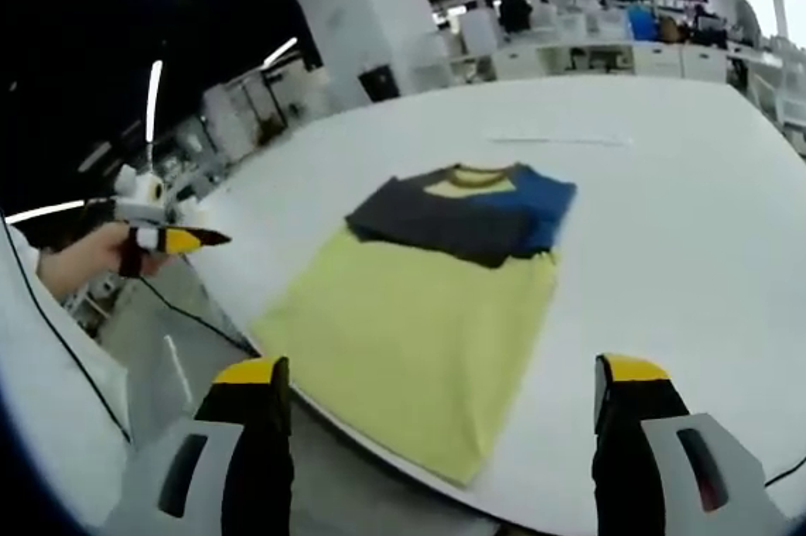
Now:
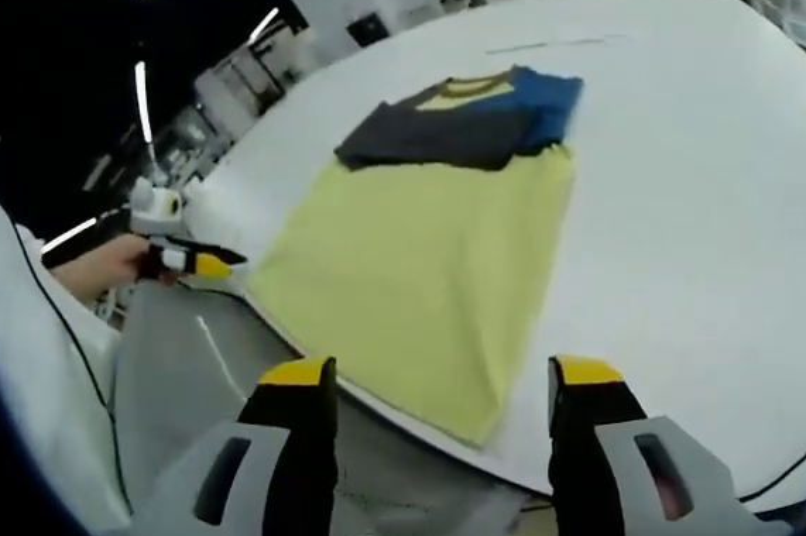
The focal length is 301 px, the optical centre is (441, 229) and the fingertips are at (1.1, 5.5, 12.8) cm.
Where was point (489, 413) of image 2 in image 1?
[473, 461]
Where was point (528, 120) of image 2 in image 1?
[525, 224]
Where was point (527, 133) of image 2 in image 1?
[522, 237]
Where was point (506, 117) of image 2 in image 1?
[506, 219]
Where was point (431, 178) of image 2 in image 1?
[434, 265]
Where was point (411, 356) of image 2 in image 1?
[408, 412]
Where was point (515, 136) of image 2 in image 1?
[512, 238]
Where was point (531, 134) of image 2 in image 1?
[526, 239]
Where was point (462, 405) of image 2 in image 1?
[448, 453]
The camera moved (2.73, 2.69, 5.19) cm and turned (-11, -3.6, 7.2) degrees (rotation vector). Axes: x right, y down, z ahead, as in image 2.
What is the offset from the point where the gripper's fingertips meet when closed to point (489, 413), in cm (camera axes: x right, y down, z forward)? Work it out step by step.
In image 1: (473, 461)
Lens distortion: too large to triangulate
Depth by eye ~ 14.5 cm
Right of the camera ~ 2.7 cm
Down from the camera ~ 10.4 cm
From the fingertips = (right, down, depth) - fingertips = (2.7, 10.4, 14.5) - (1.1, 5.5, 12.8) = (1.6, 4.9, 1.7) cm
Would the fingertips close on that exact spot? no
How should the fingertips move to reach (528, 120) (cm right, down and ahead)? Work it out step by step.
In image 1: (525, 224)
Lens distortion: too large to triangulate
Depth by eye ~ 28.9 cm
Right of the camera ~ 9.1 cm
Down from the camera ~ -11.4 cm
From the fingertips = (right, down, depth) - fingertips = (9.1, -11.4, 28.9) - (1.1, 5.5, 12.8) = (8.0, -16.9, 16.1) cm
Would the fingertips close on that exact spot? no
